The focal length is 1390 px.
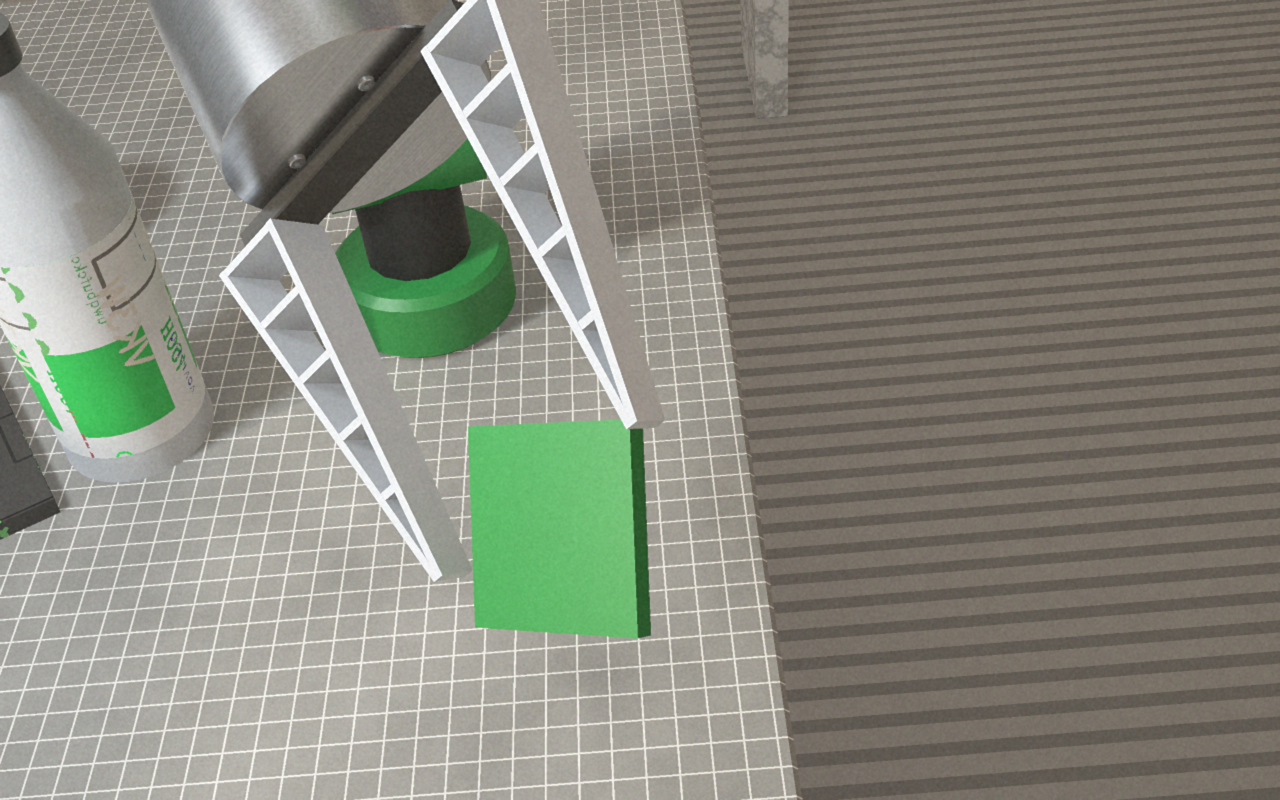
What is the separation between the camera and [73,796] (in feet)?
1.596

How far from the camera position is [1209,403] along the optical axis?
1.711 metres

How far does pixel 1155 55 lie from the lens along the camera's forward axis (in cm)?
230.8

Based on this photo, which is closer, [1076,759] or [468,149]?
[468,149]

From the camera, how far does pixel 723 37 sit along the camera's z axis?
244.8cm

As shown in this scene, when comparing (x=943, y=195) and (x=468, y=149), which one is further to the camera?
(x=943, y=195)

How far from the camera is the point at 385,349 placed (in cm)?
64.0

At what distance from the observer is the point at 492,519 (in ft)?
1.203

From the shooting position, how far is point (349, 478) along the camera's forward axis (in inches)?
23.26

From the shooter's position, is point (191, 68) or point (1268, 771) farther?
point (1268, 771)

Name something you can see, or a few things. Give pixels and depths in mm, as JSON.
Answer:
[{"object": "tile", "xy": [560, 528], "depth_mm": 353}]

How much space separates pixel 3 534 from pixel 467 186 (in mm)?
294

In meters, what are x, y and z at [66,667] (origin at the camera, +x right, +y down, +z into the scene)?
(-0.218, 0.102, 0.528)

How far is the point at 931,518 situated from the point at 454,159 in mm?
1126

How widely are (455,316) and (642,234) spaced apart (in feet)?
0.400

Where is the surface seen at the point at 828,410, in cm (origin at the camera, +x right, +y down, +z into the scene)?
(23.7, 1.3, 174.7)

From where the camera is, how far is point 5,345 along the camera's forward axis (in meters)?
0.672

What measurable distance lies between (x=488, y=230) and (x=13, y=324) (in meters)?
0.213
